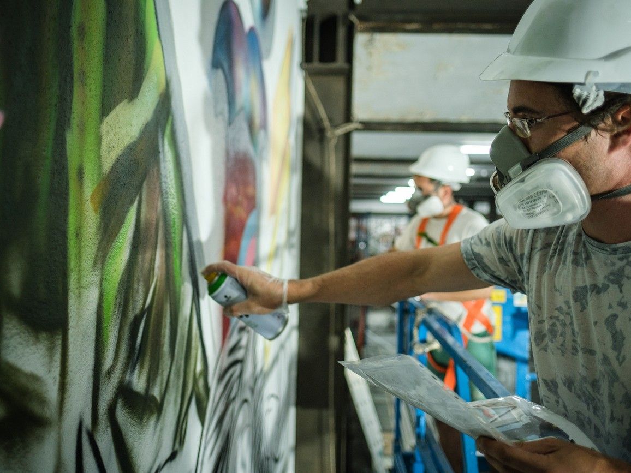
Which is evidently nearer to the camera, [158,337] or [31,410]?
[31,410]

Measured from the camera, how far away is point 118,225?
37.6 inches

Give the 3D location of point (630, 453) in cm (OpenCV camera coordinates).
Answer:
(74, 51, 119)

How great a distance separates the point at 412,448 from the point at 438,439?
356 mm

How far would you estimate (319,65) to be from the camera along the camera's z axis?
369cm

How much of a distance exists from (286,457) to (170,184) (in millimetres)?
2926

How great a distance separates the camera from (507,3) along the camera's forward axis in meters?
3.78

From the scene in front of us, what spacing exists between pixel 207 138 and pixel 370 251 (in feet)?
56.7

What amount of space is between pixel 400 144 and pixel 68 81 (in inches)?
345

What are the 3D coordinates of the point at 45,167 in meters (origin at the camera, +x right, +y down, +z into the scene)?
(-0.38, -0.10, 0.73)

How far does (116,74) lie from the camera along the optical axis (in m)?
0.93

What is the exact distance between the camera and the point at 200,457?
4.96 feet

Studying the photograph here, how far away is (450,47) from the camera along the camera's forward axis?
4828 mm

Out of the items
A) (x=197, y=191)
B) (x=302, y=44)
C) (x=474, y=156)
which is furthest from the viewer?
(x=474, y=156)

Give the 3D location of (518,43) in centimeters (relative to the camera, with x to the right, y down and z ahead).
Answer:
(51, -48, 128)

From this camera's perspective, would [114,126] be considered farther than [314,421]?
No

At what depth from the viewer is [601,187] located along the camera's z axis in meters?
1.21

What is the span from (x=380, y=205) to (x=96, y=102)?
20029 mm

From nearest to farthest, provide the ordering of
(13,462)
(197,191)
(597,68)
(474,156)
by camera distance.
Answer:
(13,462)
(597,68)
(197,191)
(474,156)

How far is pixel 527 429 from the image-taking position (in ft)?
3.72

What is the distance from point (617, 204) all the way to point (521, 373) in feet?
12.1

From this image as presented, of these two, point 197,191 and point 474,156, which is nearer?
point 197,191

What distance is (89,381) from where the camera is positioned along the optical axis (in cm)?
89
